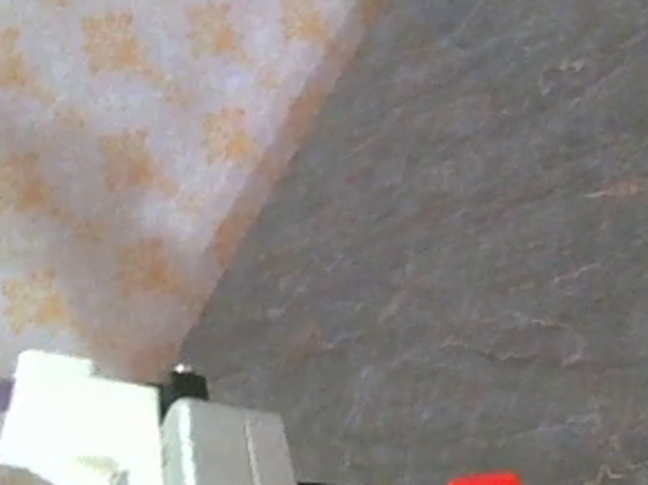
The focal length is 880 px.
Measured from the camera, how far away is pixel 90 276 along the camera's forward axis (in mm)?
772

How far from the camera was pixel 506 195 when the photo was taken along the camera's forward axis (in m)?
0.52

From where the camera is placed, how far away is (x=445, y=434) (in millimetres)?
443

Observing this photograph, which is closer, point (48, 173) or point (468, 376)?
point (468, 376)

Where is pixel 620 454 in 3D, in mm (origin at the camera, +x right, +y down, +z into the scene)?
(127, 91, 357)

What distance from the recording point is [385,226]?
60.0cm

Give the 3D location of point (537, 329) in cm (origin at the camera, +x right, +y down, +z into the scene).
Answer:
(10.9, 4.4, 43.7)

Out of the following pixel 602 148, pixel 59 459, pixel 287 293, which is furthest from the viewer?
pixel 287 293

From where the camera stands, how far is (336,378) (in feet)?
1.78

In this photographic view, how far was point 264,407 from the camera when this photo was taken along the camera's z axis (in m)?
0.58

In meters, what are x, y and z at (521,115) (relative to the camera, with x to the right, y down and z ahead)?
(0.126, -0.081, 0.558)

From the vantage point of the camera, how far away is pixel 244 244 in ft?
2.45

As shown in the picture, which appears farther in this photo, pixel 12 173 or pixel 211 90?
pixel 211 90

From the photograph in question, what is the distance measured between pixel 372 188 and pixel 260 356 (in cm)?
14.5

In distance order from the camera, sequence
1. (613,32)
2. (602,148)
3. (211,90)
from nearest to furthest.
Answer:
(602,148) < (613,32) < (211,90)

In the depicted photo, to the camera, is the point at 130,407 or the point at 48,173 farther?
the point at 48,173

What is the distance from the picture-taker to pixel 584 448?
1.223 ft

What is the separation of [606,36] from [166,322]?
460mm

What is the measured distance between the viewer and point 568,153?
501mm

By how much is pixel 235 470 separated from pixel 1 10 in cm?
64.4

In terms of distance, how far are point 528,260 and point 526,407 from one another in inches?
3.73

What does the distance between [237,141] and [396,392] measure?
0.41 m

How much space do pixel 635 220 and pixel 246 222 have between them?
474mm
